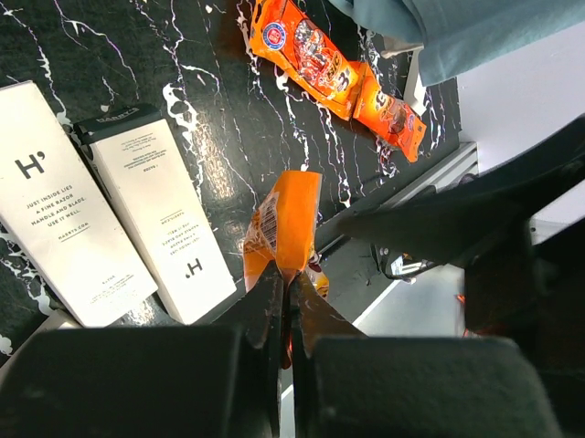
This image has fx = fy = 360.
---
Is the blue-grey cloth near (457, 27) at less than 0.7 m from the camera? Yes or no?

Yes.

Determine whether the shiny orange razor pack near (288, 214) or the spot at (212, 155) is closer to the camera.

The shiny orange razor pack near (288, 214).

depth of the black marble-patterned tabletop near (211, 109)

0.34 m.

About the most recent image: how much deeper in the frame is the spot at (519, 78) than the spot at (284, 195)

0.51 m.

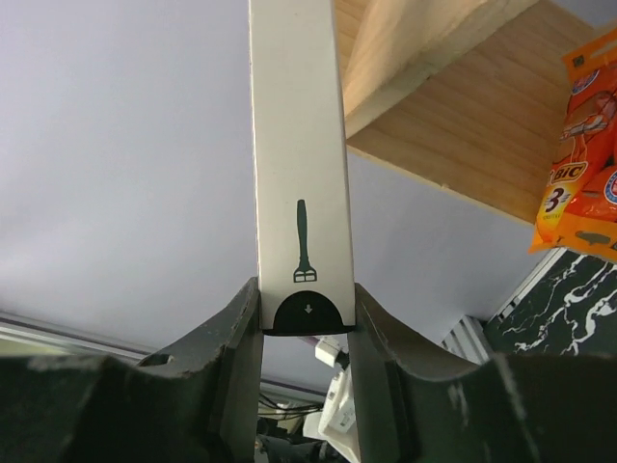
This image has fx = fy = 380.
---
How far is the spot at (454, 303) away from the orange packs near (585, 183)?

0.45 m.

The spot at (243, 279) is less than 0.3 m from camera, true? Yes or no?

No.

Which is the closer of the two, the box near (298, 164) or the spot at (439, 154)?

The box near (298, 164).

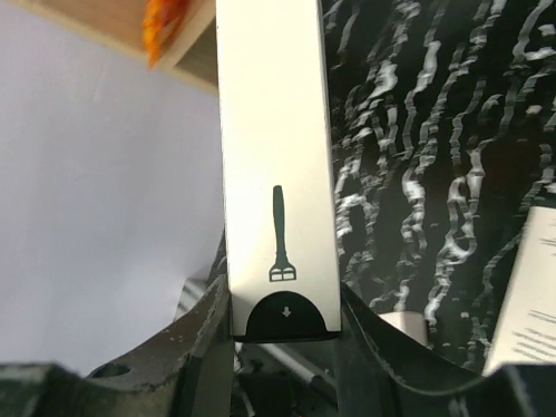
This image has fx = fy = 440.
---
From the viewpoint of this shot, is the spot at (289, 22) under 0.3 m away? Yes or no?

Yes.

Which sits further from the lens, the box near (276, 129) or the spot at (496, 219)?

The spot at (496, 219).

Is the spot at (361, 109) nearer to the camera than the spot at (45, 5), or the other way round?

The spot at (45, 5).

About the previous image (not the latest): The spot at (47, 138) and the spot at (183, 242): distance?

0.23 m.

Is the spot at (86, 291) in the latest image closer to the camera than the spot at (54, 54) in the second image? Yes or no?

No.

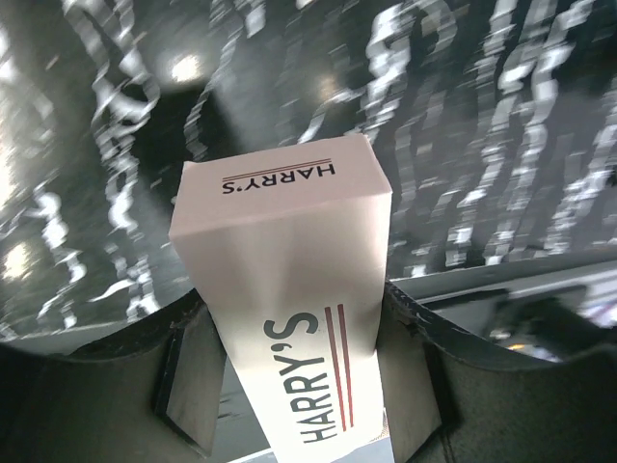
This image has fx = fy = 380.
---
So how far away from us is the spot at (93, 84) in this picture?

0.18 m.

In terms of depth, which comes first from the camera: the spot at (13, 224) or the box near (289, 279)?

The box near (289, 279).

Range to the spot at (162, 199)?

0.22 m.

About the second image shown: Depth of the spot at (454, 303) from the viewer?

0.69 m.

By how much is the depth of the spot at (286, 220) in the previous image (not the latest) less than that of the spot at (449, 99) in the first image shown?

0.54 m.

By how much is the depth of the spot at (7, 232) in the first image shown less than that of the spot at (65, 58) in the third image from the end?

0.22 m.

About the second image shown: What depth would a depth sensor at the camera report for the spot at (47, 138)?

0.50 m.

